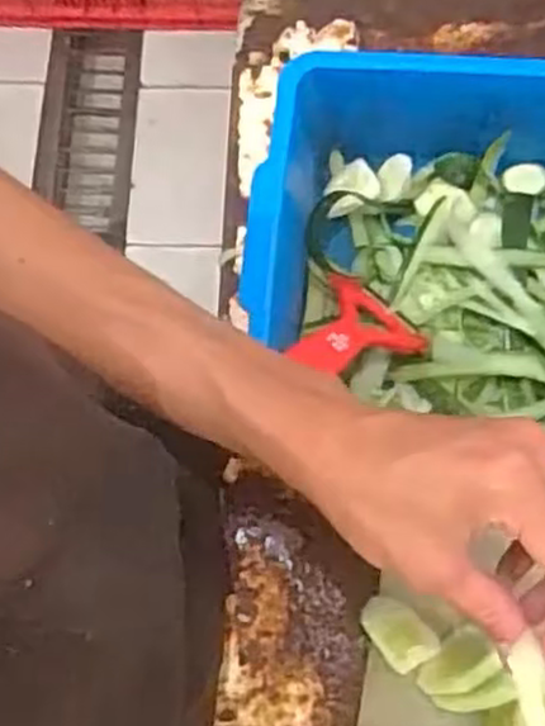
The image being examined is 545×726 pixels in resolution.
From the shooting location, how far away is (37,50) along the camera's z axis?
1734 mm

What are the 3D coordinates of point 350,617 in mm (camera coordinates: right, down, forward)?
(48, 154, 548)

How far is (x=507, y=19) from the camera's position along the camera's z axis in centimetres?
64.9

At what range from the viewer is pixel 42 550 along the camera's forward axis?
12.41 inches

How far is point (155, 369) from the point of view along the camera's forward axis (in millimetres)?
382

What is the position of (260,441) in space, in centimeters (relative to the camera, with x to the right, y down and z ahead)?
(-0.4, 3.3, 37.8)

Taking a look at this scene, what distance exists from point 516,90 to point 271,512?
29.9 cm

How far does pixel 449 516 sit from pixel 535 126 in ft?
1.04

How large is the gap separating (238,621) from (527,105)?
0.36 m

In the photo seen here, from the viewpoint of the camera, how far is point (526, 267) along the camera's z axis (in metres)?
0.56

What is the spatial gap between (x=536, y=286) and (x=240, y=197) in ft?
0.71

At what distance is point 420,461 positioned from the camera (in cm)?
35.1

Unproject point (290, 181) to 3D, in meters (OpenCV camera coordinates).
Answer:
(0.013, -0.116, 0.583)

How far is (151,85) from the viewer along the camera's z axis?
167.9 centimetres

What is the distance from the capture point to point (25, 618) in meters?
0.30

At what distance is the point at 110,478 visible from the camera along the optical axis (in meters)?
0.35
